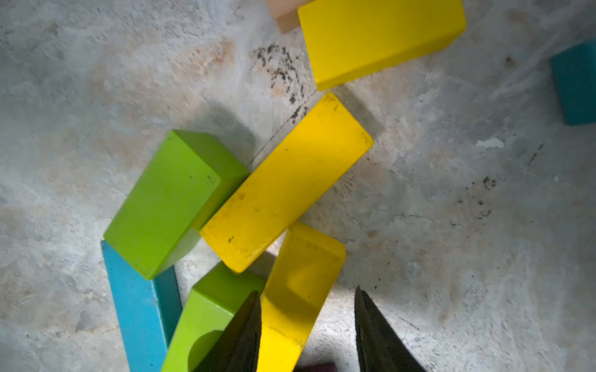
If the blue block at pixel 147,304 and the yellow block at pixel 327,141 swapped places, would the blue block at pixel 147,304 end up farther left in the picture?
No.

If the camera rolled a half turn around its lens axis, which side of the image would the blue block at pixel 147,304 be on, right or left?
Right.

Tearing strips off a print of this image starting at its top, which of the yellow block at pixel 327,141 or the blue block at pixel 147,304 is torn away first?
The yellow block.

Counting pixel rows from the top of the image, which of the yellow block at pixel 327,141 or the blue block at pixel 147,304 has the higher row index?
The blue block.

